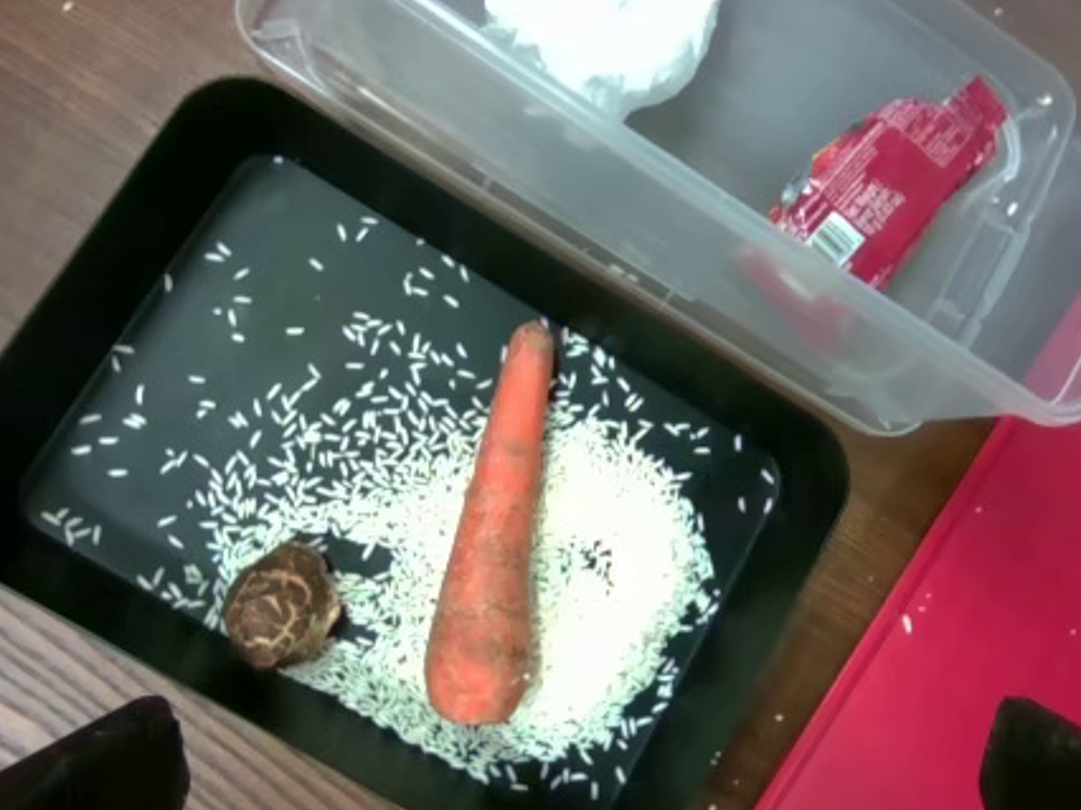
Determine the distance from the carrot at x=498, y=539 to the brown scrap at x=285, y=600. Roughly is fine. around 7 cm
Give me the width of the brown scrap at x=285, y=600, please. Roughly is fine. around 4 cm
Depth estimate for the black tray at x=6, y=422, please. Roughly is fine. around 27 cm
